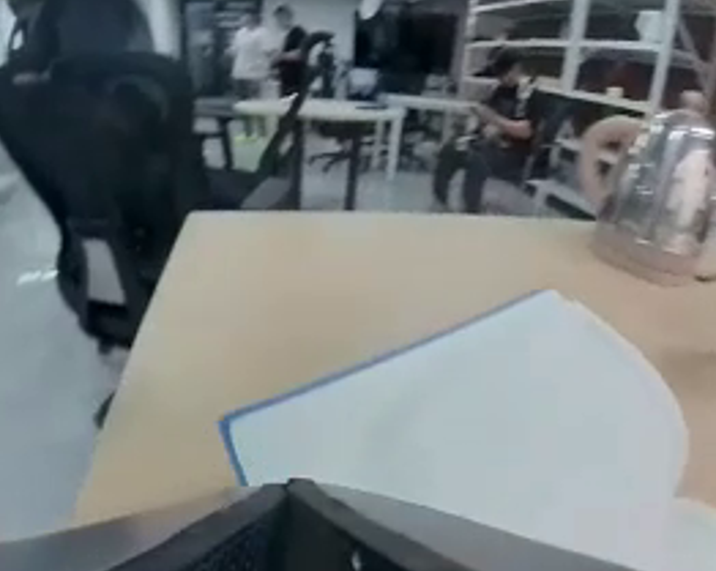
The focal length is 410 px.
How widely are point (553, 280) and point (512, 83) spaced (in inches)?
97.53

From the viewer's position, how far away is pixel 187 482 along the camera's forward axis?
192 mm

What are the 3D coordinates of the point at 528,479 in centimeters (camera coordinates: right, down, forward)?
(9.0, 9.9, 20.0)

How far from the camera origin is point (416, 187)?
11.911 feet

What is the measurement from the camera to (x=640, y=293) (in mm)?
464

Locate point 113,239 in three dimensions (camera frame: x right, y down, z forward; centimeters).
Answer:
(-49.9, -9.8, 74.9)

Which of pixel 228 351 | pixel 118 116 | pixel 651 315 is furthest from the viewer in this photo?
pixel 118 116

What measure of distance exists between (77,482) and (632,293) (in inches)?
50.49

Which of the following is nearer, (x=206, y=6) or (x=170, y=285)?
(x=170, y=285)

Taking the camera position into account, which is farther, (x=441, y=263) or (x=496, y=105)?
(x=496, y=105)

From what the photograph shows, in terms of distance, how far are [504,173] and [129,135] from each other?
248.1 cm

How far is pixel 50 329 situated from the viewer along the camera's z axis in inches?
55.93

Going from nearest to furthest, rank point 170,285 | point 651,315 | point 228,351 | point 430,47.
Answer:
point 228,351 → point 170,285 → point 651,315 → point 430,47

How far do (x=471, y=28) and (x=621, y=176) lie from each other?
196.49 inches

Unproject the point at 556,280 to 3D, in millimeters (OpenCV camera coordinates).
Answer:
(229, -6, 467)

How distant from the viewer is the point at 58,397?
113.5cm

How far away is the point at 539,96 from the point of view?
2561 millimetres

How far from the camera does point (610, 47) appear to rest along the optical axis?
2.77 m

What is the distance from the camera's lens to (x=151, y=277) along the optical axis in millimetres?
836

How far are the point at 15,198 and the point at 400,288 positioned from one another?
3756mm

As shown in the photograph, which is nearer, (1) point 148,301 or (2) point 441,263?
(2) point 441,263

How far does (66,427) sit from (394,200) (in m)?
2.71

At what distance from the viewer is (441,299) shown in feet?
1.30
